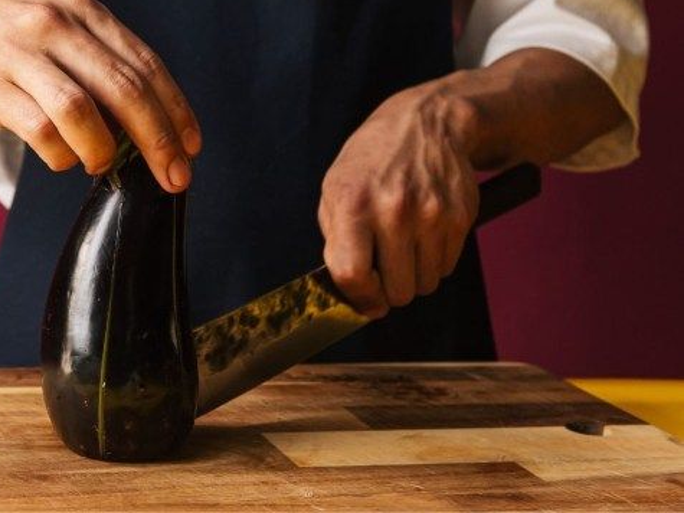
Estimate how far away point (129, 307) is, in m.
1.468
